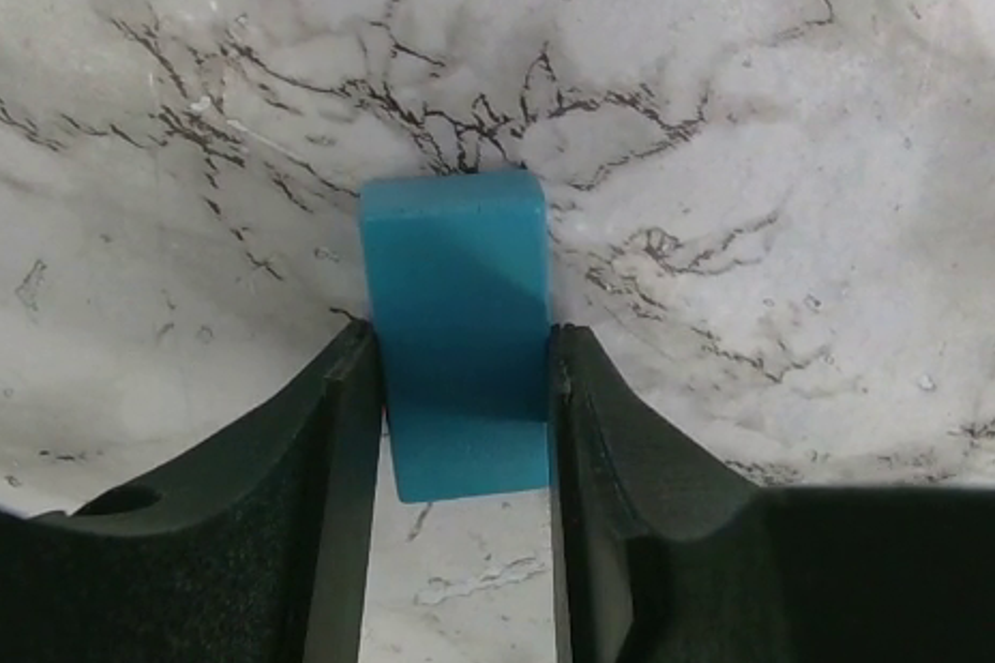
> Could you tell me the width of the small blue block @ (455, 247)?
Just about 2.7 cm.
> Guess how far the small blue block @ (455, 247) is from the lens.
Depth: 12.9 cm.
